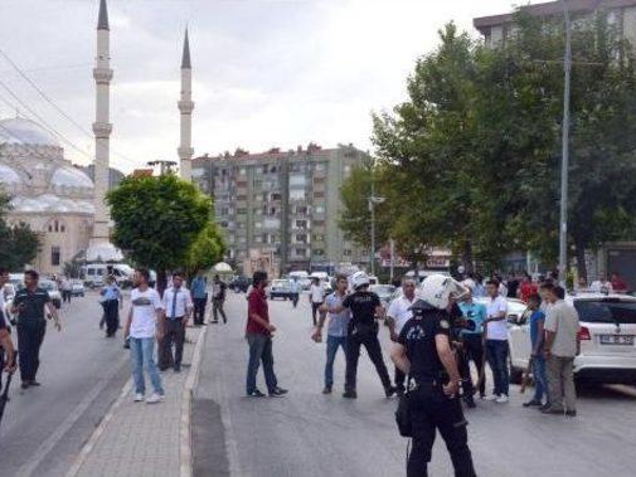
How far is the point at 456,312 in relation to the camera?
11021 millimetres

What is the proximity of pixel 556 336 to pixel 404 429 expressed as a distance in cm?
746

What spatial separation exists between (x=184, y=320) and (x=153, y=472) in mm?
10303

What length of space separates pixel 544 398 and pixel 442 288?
8.81 metres

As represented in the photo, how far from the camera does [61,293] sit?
2475 inches

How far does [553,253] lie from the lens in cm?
3592

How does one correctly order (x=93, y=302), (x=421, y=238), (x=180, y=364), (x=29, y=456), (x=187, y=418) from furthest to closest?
(x=93, y=302) → (x=421, y=238) → (x=180, y=364) → (x=187, y=418) → (x=29, y=456)

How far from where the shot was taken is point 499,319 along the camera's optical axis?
51.3 feet

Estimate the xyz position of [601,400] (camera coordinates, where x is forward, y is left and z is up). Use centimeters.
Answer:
(1637, -422, -242)

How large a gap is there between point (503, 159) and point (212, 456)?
2294 centimetres

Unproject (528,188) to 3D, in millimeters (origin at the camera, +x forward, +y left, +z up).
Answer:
(30709, -5879, 1408)

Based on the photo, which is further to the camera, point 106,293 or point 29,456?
point 106,293

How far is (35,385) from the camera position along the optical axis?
1729cm

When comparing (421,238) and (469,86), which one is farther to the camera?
(421,238)

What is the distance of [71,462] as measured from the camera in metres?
10.2

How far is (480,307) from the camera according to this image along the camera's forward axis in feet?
51.3

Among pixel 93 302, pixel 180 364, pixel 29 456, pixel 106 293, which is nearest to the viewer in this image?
pixel 29 456

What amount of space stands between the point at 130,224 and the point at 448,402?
22745 mm

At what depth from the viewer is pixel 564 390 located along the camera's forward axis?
14315 millimetres

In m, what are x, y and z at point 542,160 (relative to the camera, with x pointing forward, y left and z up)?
(31.40, -6.41, 2.23)

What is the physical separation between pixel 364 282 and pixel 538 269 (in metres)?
47.0

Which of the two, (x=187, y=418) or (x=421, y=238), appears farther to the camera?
(x=421, y=238)

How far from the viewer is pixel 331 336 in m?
16.3
